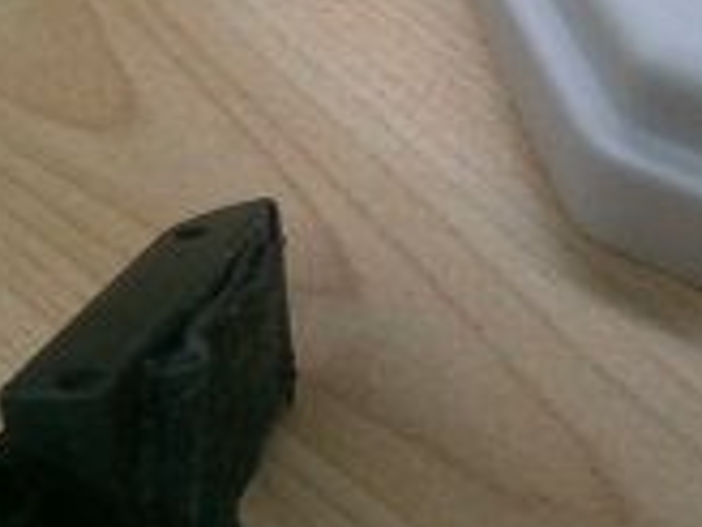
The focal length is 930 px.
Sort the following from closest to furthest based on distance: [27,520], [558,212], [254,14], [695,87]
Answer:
[27,520], [695,87], [558,212], [254,14]

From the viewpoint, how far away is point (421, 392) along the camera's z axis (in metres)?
0.108

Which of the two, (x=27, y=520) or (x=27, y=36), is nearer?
(x=27, y=520)

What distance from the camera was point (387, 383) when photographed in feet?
0.357

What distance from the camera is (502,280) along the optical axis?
0.111 m

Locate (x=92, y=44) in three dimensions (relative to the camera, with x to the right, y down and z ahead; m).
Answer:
(-0.035, -0.030, 0.136)

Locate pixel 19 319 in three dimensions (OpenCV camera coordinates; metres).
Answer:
(-0.038, 0.006, 0.120)

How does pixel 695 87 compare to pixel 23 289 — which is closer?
pixel 695 87

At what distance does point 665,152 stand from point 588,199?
1.3cm

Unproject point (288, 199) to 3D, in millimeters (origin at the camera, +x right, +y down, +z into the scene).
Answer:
(-7, -8, 121)

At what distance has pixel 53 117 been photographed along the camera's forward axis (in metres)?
0.132

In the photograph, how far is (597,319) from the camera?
0.352 feet

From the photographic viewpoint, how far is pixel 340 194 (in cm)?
12.0

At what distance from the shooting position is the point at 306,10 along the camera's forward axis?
5.23 inches

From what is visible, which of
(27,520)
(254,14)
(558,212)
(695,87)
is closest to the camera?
(27,520)

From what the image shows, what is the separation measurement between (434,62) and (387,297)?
0.113ft

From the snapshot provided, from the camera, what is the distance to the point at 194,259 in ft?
0.264

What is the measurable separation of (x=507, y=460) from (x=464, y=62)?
0.177ft

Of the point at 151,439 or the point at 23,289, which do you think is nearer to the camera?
the point at 151,439

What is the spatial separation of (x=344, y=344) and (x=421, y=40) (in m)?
0.044

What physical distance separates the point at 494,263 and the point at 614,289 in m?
0.015

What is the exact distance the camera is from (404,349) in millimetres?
110

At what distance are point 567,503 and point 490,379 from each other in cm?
1.6
